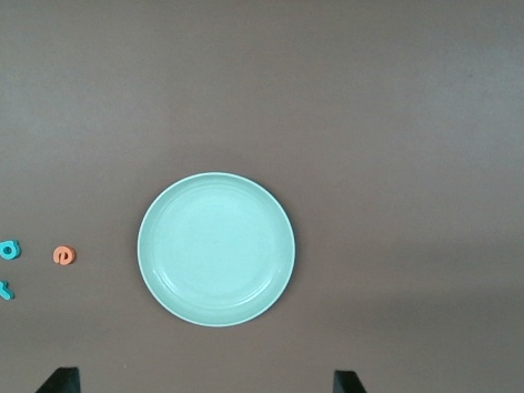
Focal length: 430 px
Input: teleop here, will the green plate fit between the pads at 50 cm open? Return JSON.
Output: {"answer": true}
